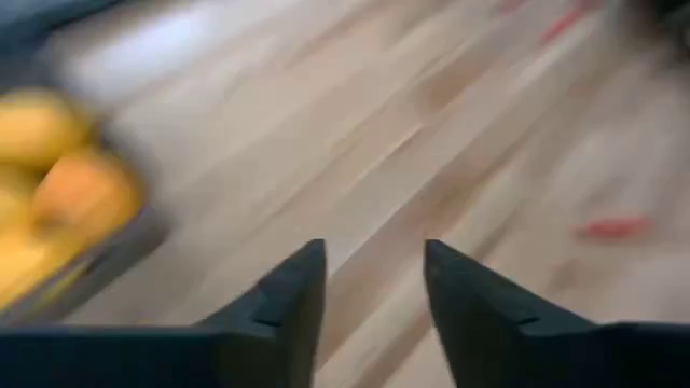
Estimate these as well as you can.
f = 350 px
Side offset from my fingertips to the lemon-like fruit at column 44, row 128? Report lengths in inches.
left 8.4
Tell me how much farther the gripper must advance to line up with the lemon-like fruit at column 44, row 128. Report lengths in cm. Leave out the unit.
13.6
